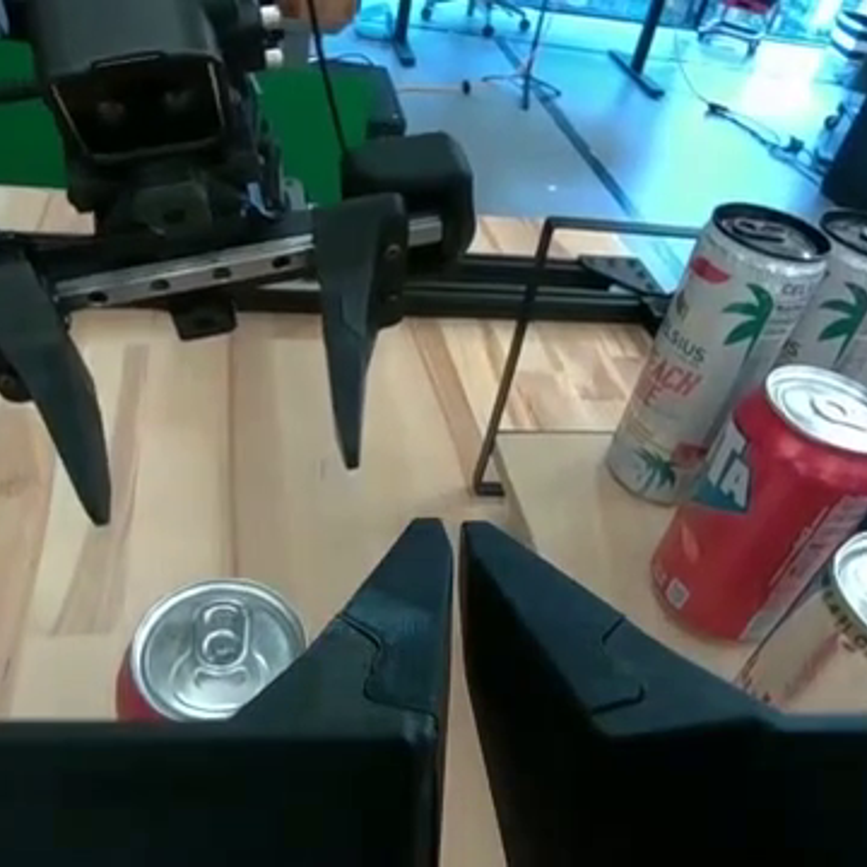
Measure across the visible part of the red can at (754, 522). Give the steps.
True span ≈ 13.1 cm
Edges: (680, 622), (858, 386)
Span in pixels = √((858 − 680)² + (622 − 386)²) = 296 px
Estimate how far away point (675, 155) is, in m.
3.469
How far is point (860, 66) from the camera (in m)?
3.873
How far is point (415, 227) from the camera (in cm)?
26.1
